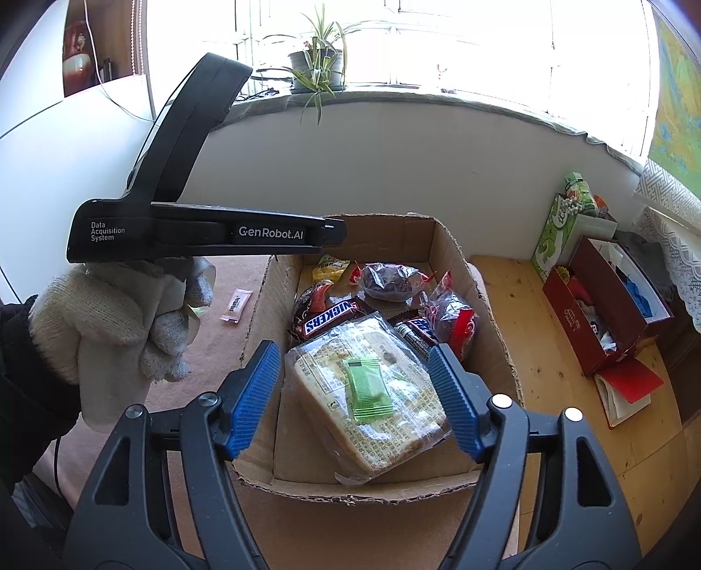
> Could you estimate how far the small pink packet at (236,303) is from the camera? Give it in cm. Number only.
28.1
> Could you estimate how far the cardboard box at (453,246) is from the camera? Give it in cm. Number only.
25.1
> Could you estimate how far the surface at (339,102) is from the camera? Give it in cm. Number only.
53.0
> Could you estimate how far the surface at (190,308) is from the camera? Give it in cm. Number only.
14.1
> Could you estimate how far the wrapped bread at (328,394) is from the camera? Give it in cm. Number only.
16.2
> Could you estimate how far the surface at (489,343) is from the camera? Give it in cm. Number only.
17.7
